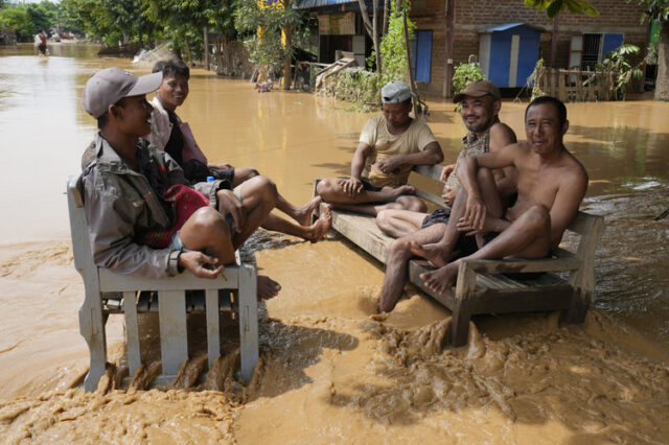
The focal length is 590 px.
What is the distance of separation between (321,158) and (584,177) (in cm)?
613

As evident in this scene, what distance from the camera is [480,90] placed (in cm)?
397

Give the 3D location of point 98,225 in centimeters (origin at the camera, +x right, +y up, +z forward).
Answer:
(-110, -1, 275)

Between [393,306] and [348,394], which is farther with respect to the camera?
[393,306]

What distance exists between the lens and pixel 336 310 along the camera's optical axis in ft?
13.0

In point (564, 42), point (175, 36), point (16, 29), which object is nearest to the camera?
point (564, 42)

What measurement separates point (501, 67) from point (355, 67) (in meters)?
4.19

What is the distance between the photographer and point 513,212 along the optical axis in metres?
3.70

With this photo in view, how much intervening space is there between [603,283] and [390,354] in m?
2.08

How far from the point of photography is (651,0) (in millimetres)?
14820

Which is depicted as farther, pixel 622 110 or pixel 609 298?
pixel 622 110

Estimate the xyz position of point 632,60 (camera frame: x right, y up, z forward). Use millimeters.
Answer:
(9734, 5302, 19141)

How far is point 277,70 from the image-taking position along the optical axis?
20500 millimetres

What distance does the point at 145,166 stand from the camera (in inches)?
124

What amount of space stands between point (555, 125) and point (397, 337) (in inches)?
60.0

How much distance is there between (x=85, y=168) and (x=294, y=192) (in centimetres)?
440

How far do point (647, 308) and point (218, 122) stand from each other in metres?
10.3

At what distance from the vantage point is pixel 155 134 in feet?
14.3

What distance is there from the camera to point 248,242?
5367 mm

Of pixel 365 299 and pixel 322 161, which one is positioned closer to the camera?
pixel 365 299

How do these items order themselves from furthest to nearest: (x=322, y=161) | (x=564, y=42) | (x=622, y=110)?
(x=564, y=42)
(x=622, y=110)
(x=322, y=161)

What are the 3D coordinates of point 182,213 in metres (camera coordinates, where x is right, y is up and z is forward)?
(-0.81, 0.05, 3.12)

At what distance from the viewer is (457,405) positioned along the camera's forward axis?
276cm
